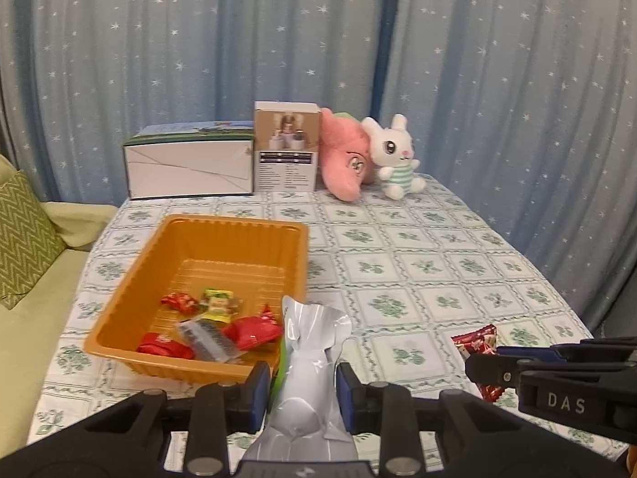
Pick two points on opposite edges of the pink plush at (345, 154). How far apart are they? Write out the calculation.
Physical size ≈ 11.1 cm
Endpoints: (319, 154), (370, 154)
Apparent size = 370 - 319 = 51 px
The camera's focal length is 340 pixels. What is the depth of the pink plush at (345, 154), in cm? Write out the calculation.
Depth = focal length × physical size / apparent size = 340 × 11.1 / 51 = 74.0 cm
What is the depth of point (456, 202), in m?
0.761
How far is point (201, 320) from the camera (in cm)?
37.7
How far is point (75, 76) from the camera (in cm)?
80.7
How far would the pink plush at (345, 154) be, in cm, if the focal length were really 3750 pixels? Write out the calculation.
Depth = focal length × physical size / apparent size = 3750 × 11.1 / 51 = 816.2 cm
